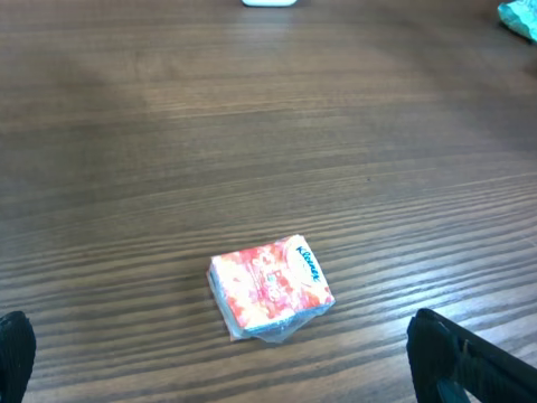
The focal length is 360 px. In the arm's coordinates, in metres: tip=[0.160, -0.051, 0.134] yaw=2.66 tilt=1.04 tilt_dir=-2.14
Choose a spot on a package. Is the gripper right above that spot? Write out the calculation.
Package: at (267, 280)
Going straight down, the gripper lands at: (179, 390)
Gap right in the image: about 0.051 m
Gap up in the image: about 0.064 m
Image right, in the arm's axes = (cos(yaw), sin(yaw)) = (cos(2.66), sin(2.66)) = (-0.886, 0.463)
Image up, in the arm's axes = (-sin(yaw), cos(yaw)) = (-0.463, -0.886)
Move = gap right * image right + gap up * image up = 0.051 * (-0.886, 0.463) + 0.064 * (-0.463, -0.886) = (-0.075, -0.033) m
Target = tip + move = (0.160, -0.051) + (-0.075, -0.033) = (0.085, -0.084) m
Distance to move = sqrt((-0.075)^2 + (-0.033)^2) = 0.082 m
Lined up (within 0.02 m)? 0.082 >= 0.02, so no
